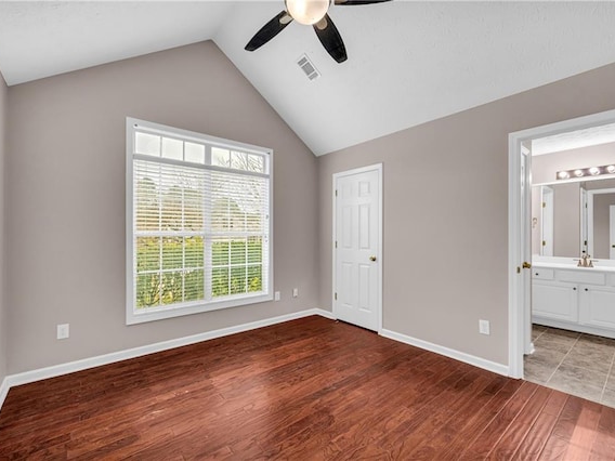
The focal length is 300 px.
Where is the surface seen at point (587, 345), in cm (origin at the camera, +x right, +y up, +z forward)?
(308, -127, 345)

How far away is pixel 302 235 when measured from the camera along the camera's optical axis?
4.51 meters

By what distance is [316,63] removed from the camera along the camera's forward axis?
10.7ft

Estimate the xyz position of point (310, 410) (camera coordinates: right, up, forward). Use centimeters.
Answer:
(1, -129, 216)

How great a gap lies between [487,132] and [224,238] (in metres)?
3.04

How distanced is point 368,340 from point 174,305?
226 cm

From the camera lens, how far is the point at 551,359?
3096 mm

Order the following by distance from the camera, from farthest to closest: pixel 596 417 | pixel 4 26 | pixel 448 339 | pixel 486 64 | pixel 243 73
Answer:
1. pixel 243 73
2. pixel 448 339
3. pixel 486 64
4. pixel 596 417
5. pixel 4 26

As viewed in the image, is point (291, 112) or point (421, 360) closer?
point (421, 360)

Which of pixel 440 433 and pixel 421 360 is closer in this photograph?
pixel 440 433

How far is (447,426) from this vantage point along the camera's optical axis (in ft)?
6.61

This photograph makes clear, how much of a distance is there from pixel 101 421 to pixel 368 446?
1767mm

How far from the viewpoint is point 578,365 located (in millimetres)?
2966

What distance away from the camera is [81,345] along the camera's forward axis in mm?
2697

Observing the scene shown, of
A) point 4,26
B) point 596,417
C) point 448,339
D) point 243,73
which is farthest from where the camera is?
point 243,73

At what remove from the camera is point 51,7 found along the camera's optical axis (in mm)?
1796

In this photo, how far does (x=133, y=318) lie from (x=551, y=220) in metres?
5.64

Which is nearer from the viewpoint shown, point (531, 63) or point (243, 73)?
point (531, 63)

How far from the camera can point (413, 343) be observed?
136 inches

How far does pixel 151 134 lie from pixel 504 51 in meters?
3.36

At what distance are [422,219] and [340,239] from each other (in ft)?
4.26

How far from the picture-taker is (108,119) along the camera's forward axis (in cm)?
285

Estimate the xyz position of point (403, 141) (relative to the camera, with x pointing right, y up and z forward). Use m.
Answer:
(1.12, 1.05, 3.58)
